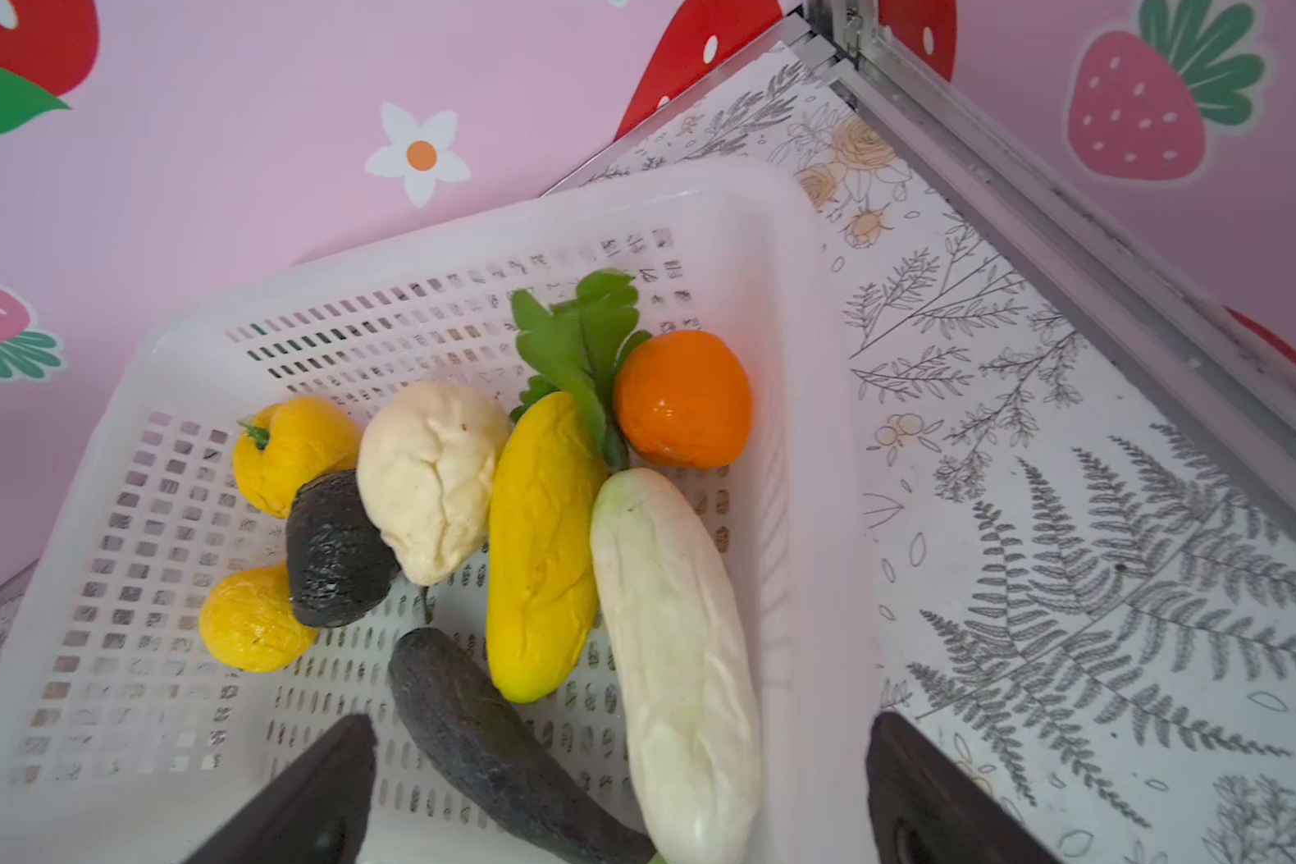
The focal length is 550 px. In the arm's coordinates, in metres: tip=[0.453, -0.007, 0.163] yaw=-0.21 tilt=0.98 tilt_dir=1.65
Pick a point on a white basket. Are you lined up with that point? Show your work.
White basket: at (124, 742)
Going straight down, the gripper lands at: (736, 736)
Error right in the image ~ -0.328 m
Error up in the image ~ -0.004 m
Image right, in the arm's axes = (cos(yaw), sin(yaw)) = (cos(-0.21), sin(-0.21)) = (0.978, -0.208)
Image up, in the arm's axes = (-sin(yaw), cos(yaw)) = (0.208, 0.978)
Move = error right * image right + error up * image up = -0.328 * (0.978, -0.208) + (-0.004) * (0.208, 0.978) = (-0.322, 0.064) m
Target = tip + move = (0.453, -0.007) + (-0.322, 0.064) = (0.131, 0.057) m
Length of the move = sqrt((-0.322)**2 + 0.064**2) = 0.328 m
Lined up (within 0.02 m)? 0.328 >= 0.02, so no
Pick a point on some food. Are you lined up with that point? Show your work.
Food: at (474, 738)
Going straight down, the gripper lands at: (736, 736)
Error right in the image ~ -0.107 m
Error up in the image ~ -0.001 m
Image right, in the arm's axes = (cos(yaw), sin(yaw)) = (cos(-0.21), sin(-0.21)) = (0.978, -0.208)
Image up, in the arm's axes = (-sin(yaw), cos(yaw)) = (0.208, 0.978)
Move = error right * image right + error up * image up = -0.107 * (0.978, -0.208) + (-0.001) * (0.208, 0.978) = (-0.105, 0.021) m
Target = tip + move = (0.453, -0.007) + (-0.105, 0.021) = (0.348, 0.014) m
Length of the move = sqrt((-0.105)**2 + 0.021**2) = 0.107 m
Lined up (within 0.02 m)? 0.107 >= 0.02, so no
